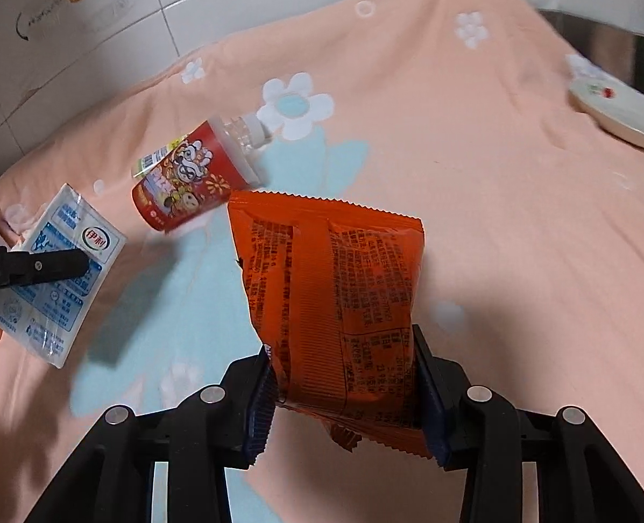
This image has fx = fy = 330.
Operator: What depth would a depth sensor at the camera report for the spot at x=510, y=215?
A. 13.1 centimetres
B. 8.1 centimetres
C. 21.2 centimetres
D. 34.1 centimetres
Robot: C
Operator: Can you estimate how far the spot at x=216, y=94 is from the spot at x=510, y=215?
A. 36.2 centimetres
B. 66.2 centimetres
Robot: A
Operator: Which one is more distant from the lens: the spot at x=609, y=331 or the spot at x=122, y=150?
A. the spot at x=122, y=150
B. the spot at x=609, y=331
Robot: A
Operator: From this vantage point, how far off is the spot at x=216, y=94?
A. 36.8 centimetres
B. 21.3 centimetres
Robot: A
